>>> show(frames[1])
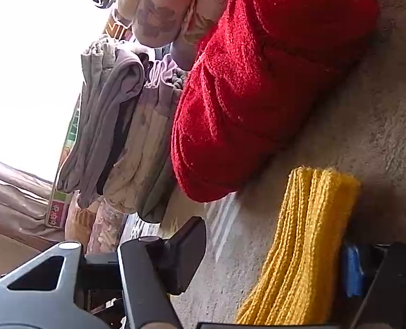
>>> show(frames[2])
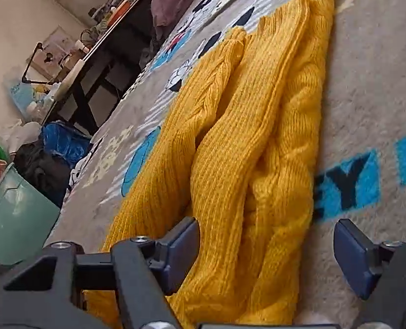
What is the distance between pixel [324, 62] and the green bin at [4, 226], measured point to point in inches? around 54.7 inches
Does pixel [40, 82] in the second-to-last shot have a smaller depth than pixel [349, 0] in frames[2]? no
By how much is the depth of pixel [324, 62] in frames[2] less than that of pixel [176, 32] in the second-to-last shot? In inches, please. 6.0 inches
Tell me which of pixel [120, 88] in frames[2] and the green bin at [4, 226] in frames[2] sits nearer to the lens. the green bin at [4, 226] in frames[2]
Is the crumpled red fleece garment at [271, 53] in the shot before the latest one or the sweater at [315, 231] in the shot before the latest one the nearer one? the sweater
